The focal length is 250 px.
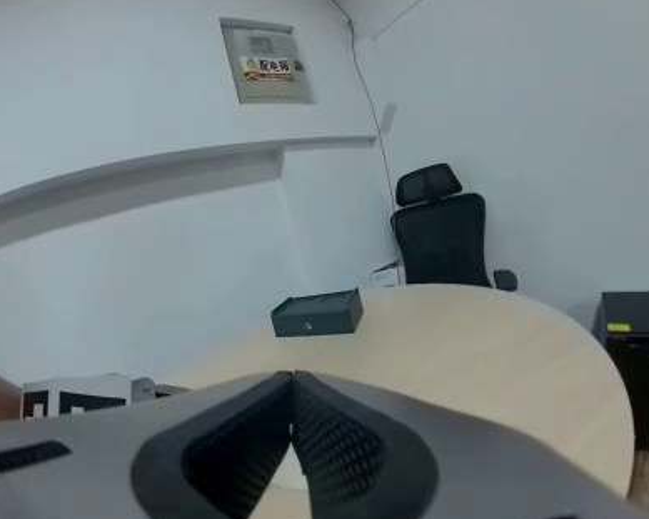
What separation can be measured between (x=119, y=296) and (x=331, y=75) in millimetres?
1595

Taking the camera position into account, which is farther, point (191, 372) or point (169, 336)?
point (169, 336)

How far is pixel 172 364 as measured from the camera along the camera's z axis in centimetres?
91.8

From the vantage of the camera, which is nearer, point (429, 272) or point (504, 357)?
point (504, 357)

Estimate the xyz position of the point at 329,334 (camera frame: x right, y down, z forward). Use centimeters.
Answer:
(1.6, 20.2, 66.8)

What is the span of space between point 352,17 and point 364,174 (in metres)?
1.160

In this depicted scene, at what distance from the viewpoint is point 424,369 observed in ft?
1.413

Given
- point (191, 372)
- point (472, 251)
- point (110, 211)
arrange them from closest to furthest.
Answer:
1. point (191, 372)
2. point (110, 211)
3. point (472, 251)

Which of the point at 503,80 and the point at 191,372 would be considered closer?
the point at 191,372

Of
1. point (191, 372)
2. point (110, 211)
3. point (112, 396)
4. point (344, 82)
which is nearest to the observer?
point (112, 396)

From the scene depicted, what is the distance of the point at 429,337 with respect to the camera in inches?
20.81

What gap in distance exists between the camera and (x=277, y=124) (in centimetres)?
108.6

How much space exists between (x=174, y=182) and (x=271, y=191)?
46.8 centimetres

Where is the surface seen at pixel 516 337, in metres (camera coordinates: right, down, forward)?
(0.371, 0.151, 0.426)

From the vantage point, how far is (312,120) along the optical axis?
47.17 inches

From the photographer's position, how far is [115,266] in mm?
801

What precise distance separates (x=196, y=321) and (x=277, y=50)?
4.895 ft

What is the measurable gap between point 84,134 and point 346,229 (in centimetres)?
127.8

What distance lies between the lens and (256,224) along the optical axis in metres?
1.165

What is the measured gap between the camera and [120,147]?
2.321 ft

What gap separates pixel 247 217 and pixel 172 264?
1.331 feet

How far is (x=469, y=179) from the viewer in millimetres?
1174

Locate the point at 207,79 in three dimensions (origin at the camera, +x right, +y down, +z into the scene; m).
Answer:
(-0.501, -0.808, 0.893)
